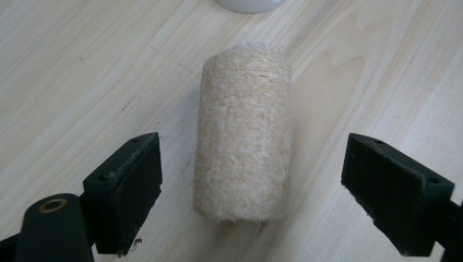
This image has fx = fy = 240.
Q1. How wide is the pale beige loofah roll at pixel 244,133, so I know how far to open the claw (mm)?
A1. Approximately 45 mm.

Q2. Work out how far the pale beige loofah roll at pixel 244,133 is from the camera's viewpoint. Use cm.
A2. Approximately 10 cm.

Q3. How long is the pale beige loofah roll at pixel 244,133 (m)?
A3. Approximately 0.08 m.

